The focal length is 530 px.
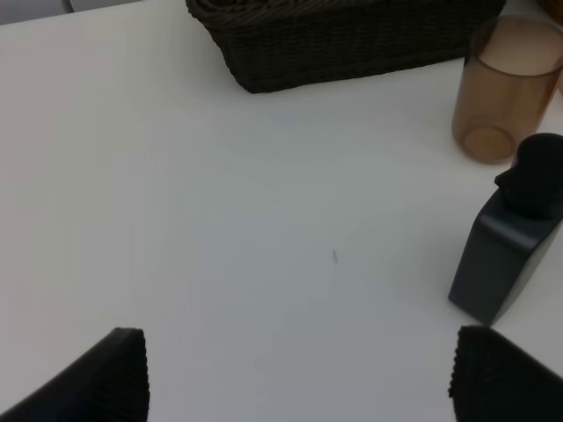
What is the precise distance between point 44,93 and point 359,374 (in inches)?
14.96

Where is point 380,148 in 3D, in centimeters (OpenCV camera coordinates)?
(7.9, -5.6, 45.2)

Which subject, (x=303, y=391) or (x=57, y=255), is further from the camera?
(x=57, y=255)

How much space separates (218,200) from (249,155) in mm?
53

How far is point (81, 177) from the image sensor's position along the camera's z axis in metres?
0.439

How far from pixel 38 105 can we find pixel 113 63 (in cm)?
8.1

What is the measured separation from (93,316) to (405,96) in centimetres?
32.3

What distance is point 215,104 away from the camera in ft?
1.601

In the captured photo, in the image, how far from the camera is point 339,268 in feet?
1.257

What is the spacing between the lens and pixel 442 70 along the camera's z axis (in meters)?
0.508

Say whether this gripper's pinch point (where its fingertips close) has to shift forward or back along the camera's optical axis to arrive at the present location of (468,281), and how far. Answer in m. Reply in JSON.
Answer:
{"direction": "forward", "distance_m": 0.202}

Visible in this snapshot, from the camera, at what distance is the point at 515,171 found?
0.886ft

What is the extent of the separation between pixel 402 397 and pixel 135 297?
7.48 inches

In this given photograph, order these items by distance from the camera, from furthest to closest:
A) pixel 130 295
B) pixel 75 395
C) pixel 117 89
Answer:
pixel 117 89 → pixel 130 295 → pixel 75 395

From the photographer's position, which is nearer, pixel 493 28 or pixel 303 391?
pixel 303 391

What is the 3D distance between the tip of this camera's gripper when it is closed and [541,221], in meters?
0.202

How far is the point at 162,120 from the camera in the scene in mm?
477

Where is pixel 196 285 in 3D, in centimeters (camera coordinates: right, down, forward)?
(-6.4, 5.0, 37.8)

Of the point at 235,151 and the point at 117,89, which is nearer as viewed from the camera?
the point at 235,151

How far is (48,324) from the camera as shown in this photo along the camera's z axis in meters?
0.362

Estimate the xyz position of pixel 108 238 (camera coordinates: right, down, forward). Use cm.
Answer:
(-13.4, 1.8, 40.3)

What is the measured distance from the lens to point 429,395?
1.076 ft

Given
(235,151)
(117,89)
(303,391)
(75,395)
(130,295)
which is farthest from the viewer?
(117,89)

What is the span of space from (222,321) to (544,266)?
22.5cm

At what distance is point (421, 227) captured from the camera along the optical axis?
40.2cm

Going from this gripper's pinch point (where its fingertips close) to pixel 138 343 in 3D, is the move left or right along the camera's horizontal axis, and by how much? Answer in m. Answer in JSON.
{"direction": "left", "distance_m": 0.035}

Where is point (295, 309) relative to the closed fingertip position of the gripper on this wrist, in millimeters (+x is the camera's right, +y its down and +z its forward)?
(2, 35, 241)
